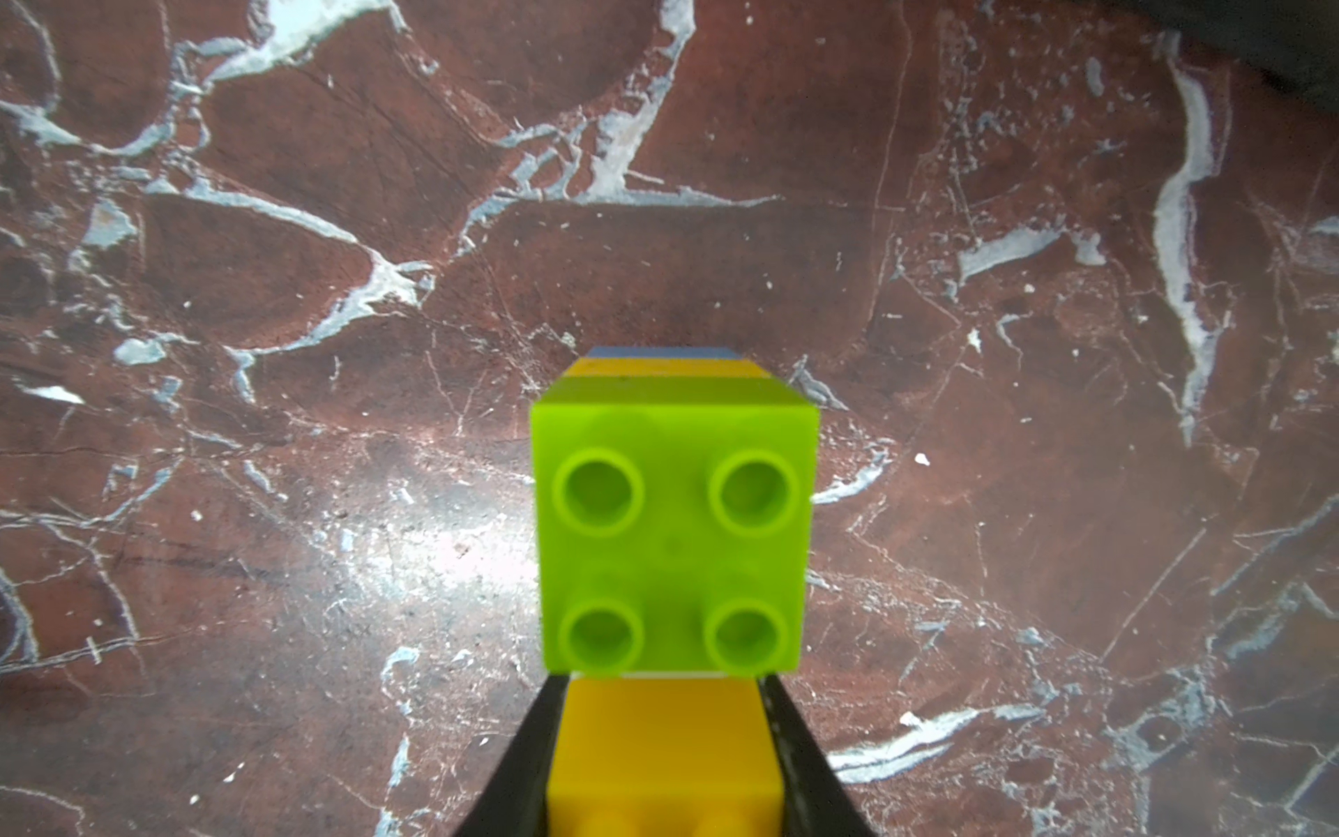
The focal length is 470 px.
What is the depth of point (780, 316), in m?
0.147
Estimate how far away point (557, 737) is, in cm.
7.2
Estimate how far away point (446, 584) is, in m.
0.157
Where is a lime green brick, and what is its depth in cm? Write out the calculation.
Location: (671, 463)
Edges: (538, 526), (810, 527)
Apparent size = √((810 − 538)² + (527 − 526)²) = 272 px
Physical size ≈ 3.8 cm
Depth = focal length × physical size / apparent size = 470 × 3.8 / 272 = 6.6 cm
